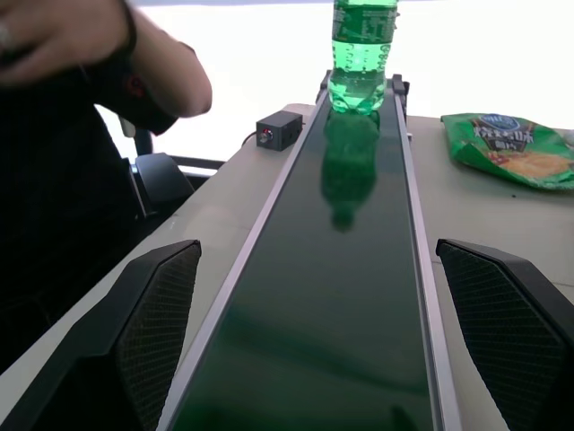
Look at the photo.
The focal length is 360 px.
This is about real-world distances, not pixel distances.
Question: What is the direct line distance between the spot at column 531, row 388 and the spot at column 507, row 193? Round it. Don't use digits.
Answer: Thirty-nine centimetres

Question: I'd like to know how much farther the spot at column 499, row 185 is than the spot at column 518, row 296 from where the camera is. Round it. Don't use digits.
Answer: Thirty-four centimetres

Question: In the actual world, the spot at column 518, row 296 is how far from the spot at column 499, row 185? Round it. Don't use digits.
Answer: Thirty-nine centimetres

